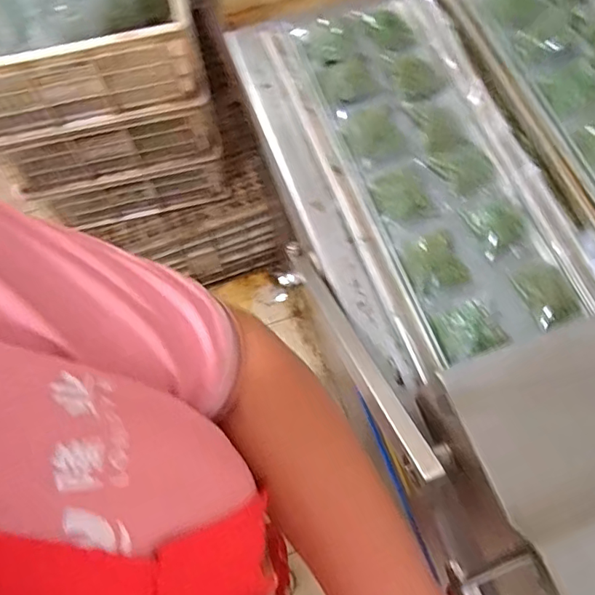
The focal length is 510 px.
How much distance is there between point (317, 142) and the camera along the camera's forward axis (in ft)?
2.29

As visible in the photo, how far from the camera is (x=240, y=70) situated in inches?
32.62

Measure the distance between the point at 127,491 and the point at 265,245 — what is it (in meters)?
1.30

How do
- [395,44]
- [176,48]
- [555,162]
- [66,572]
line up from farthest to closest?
[176,48] > [395,44] > [555,162] > [66,572]

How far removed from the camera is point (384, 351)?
2.096 ft

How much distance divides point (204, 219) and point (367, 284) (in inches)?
28.54

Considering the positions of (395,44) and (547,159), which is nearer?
(547,159)

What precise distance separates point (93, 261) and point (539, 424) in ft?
1.11

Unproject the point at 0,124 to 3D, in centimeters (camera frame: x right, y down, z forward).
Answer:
(-53.8, -31.0, 95.1)

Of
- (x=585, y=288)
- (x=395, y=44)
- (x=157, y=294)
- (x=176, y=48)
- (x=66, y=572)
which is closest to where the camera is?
(x=66, y=572)

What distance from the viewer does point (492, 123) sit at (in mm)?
735

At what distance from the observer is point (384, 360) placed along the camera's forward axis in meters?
0.64

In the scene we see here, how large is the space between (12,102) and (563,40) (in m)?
0.89

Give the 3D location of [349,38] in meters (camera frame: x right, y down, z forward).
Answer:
(0.075, -0.372, 0.770)

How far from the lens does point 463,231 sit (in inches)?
25.56

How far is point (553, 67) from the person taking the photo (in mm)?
764

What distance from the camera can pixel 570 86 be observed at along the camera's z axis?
0.74 m

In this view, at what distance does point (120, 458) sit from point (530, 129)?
0.73 m

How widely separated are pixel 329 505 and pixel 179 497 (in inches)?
4.72

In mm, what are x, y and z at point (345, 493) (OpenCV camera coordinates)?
(29, 118, 298)

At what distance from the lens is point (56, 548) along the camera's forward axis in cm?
16.0

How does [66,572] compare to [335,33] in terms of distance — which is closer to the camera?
[66,572]

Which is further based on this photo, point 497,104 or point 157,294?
point 497,104
